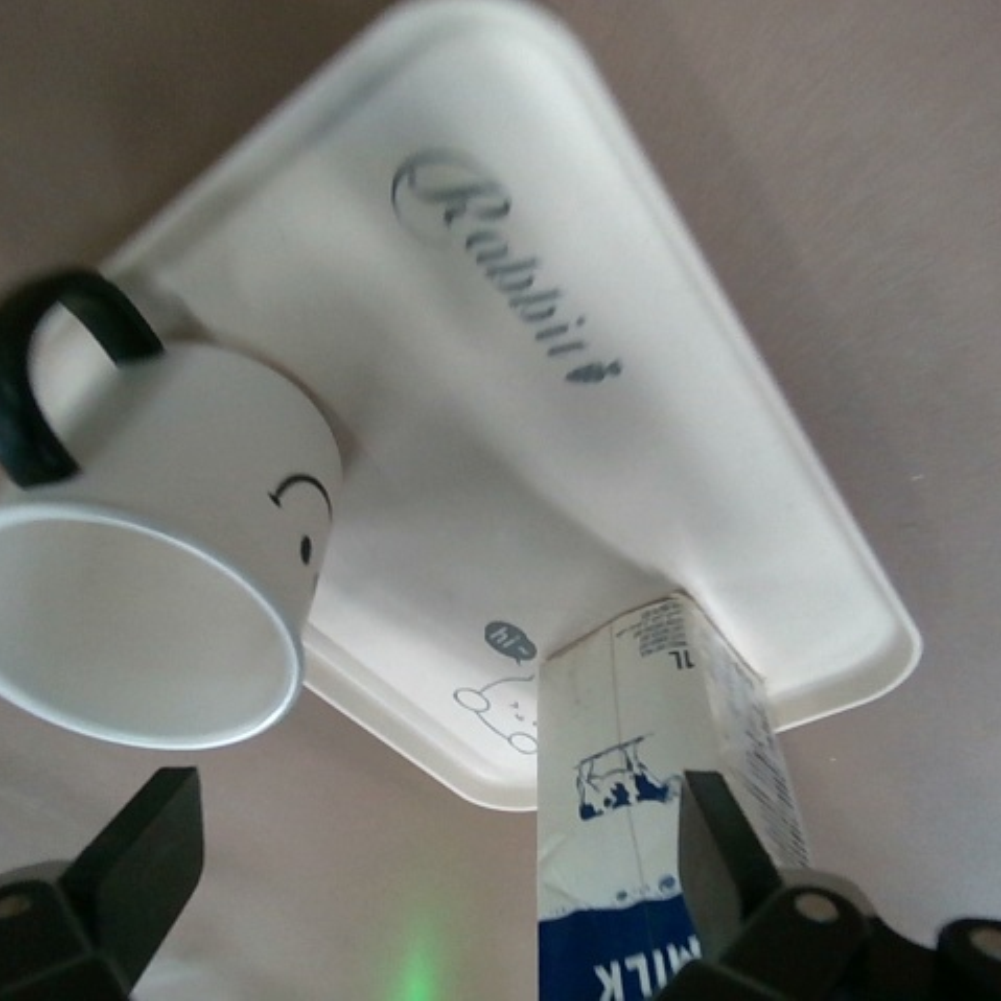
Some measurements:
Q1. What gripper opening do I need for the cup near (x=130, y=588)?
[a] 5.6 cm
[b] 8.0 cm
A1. b

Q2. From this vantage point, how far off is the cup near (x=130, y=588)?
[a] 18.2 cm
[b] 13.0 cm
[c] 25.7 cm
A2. c

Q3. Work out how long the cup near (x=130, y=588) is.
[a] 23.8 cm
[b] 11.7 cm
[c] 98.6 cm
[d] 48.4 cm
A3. b

